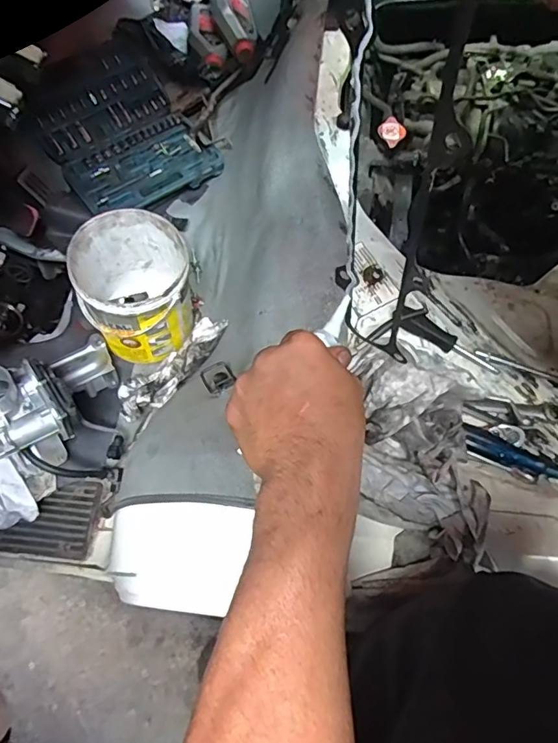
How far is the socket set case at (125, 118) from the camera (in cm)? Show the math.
Edges: (66, 60), (163, 199)
Physical size ≈ 34.2 cm
Apparent size = √((163 − 66)² + (199 − 60)²) = 169 px
Focal length ≈ 520 px
Depth = focal length × physical size ÷ apparent size = 520 × 34.2 ÷ 169 = 105.2 cm
